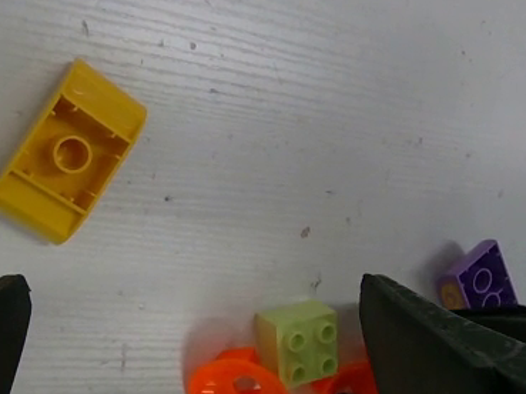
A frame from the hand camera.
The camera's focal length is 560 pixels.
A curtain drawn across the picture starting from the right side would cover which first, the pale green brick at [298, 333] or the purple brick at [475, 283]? the purple brick
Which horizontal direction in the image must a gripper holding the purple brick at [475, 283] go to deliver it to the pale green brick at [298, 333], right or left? left
